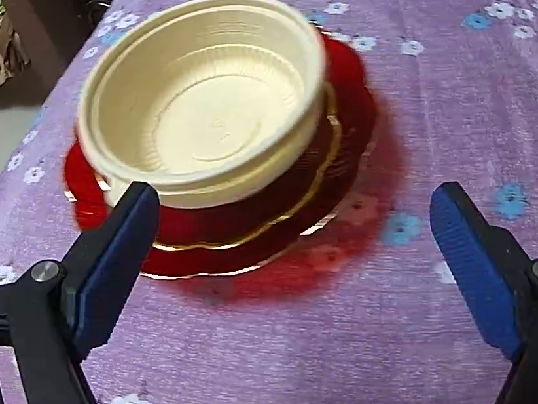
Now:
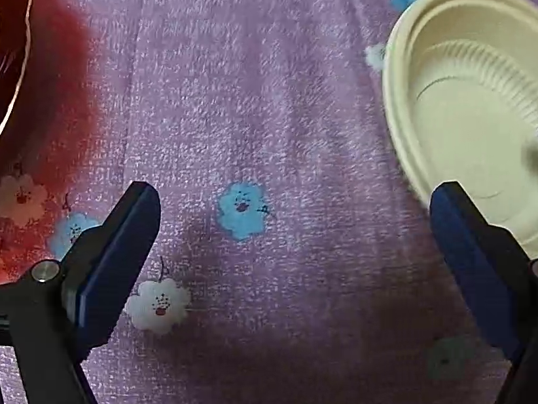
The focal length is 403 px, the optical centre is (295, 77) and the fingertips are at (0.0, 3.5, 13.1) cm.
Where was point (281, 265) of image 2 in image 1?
[537, 234]
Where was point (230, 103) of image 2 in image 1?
[493, 137]
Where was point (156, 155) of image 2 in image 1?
[452, 173]
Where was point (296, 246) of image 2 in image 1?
out of view
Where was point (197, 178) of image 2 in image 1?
[481, 183]
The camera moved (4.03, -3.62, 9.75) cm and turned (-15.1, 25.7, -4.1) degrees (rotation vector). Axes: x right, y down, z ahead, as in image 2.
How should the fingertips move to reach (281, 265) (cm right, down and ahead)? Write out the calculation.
Match in image 1: (537, 234)
Lens distortion: too large to triangulate
Depth by eye ~ 14.6 cm
Right of the camera ~ -0.6 cm
Down from the camera ~ 7.4 cm
From the fingertips = (right, down, depth) - fingertips = (-0.6, 7.4, 14.6) - (0.0, 3.5, 13.1) = (-0.6, 3.9, 1.5) cm
Would the fingertips close on that exact spot? no
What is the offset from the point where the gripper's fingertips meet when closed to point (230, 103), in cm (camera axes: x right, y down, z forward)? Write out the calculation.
Match in image 1: (493, 137)
Lens distortion: too large to triangulate
Depth by eye ~ 17.7 cm
Right of the camera = (x - centre x) * depth / focal length = (230 - 295) * 17.7 / 403 = -2.9 cm
Down from the camera = (y - centre y) * depth / focal length = (103 - 77) * 17.7 / 403 = 1.1 cm
From the fingertips = (right, down, depth) - fingertips = (-2.9, 1.1, 17.7) - (0.0, 3.5, 13.1) = (-2.9, -2.4, 4.6) cm
Would the fingertips close on that exact spot? no
